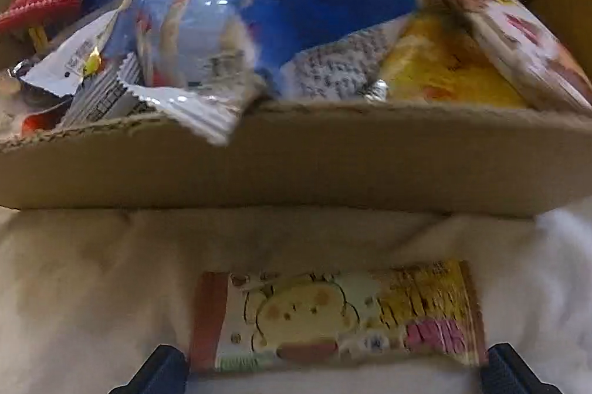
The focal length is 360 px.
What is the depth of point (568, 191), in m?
0.087
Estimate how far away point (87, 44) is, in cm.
7.9
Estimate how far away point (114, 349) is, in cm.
10.3
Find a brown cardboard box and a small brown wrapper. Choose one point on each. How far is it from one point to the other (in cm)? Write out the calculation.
Brown cardboard box: pixel (355, 153), depth ≈ 7.0 cm
Small brown wrapper: pixel (267, 320), depth ≈ 10.5 cm
Gap across the image ≈ 4.7 cm
Depth gap = 10.5 - 7.0 = 3.5 cm
Total distance = sqrt(gap across the image^2 + depth gap^2) = sqrt(4.7^2 + 3.5^2) = 5.9 cm
